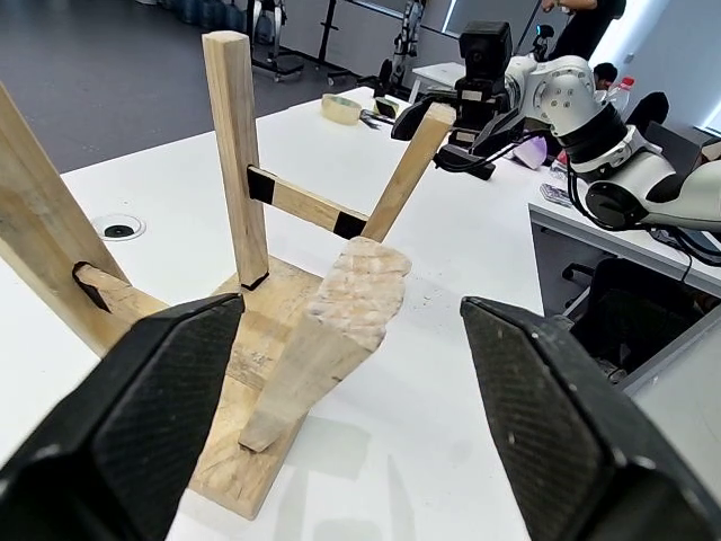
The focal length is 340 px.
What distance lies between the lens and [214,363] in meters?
0.084

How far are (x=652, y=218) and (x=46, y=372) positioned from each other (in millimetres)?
593

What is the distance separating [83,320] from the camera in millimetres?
191

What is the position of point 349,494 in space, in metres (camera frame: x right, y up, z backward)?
(-0.009, -0.156, -0.260)

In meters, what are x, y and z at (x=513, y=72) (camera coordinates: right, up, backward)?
(0.160, 0.228, -0.361)

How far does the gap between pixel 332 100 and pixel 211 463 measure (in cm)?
98.6

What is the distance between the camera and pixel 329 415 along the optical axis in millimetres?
304

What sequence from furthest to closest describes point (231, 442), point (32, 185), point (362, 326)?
point (231, 442) → point (32, 185) → point (362, 326)

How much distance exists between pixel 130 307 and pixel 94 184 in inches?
15.93

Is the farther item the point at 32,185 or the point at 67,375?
the point at 67,375

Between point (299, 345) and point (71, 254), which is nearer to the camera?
point (299, 345)

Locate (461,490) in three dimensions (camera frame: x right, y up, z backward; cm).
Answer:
(8.3, -16.9, -28.6)

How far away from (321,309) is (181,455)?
2.13 inches

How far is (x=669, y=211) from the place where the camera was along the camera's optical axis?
1.170 ft

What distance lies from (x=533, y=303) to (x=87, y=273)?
21.62 inches

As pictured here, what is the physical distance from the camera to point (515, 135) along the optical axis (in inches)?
13.36

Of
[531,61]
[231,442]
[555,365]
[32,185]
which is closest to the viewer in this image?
[555,365]

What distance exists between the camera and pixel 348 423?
0.304m

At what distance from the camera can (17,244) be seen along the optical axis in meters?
0.148

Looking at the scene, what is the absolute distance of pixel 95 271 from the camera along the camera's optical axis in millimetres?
184

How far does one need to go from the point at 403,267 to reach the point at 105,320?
0.576 feet

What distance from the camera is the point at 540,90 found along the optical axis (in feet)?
1.204

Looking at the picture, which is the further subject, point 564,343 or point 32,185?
point 32,185
